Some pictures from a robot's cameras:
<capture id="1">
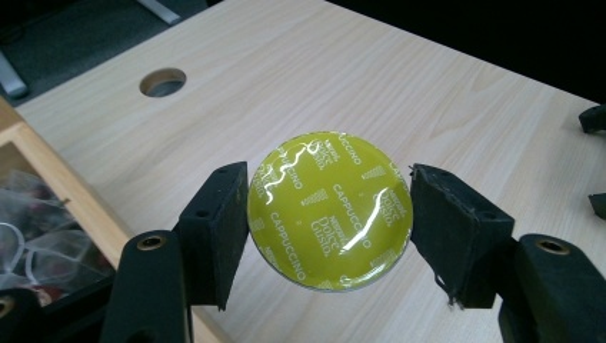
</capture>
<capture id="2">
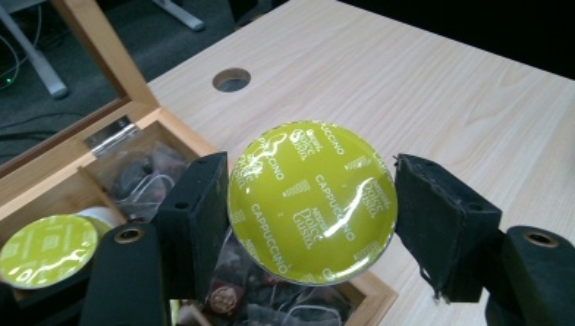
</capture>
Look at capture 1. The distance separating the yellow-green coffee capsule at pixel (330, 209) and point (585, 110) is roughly 31.8 centimetres.
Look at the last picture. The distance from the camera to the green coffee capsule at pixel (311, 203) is 8.4 centimetres.
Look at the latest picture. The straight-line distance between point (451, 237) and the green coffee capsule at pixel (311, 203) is 3.3 centimetres.
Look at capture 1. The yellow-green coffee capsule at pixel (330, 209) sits 8.5 centimetres from the camera.
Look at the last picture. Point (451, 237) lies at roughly 7.1 centimetres from the camera.
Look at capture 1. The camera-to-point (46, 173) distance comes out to 17.2 centimetres.
